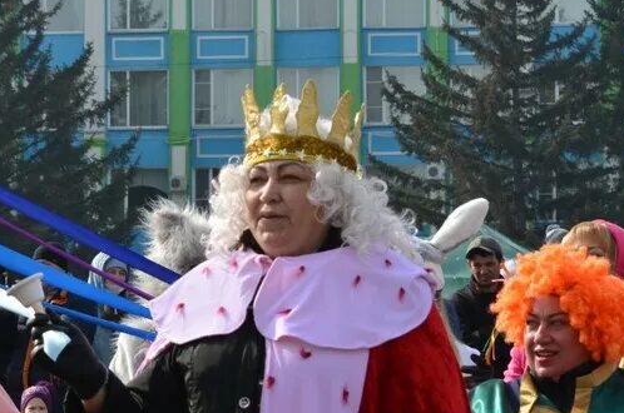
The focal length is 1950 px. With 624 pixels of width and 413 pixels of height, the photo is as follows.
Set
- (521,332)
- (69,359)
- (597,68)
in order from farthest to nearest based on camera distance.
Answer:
(597,68), (521,332), (69,359)

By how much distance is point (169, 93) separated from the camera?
51.1 m

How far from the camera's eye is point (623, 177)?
142 feet

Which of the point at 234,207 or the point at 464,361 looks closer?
the point at 234,207

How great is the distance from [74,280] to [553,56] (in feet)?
127

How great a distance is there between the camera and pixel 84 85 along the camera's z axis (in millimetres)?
43446

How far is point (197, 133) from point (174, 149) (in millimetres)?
734

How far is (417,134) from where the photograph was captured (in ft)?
144

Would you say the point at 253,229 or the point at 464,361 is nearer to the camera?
the point at 253,229

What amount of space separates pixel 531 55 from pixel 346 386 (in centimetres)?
3951

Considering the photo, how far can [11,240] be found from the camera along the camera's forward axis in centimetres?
3838

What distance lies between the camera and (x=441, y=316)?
5.04 meters

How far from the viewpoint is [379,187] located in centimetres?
503

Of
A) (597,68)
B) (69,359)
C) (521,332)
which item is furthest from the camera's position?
(597,68)

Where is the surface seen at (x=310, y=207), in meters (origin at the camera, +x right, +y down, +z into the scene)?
(0.00, 0.00, 4.93)

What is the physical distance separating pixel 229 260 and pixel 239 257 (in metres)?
0.03

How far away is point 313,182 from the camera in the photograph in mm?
4916

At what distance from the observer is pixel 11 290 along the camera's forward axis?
13.8ft

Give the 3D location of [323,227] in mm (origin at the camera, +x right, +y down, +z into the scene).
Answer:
(30, 53, 4954)

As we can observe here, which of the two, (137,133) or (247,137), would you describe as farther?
(137,133)

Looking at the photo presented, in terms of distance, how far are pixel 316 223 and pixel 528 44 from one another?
39.4 meters

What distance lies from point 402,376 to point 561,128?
38304 millimetres

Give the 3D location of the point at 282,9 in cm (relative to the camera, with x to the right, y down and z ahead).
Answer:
(-76, -511, 5047)
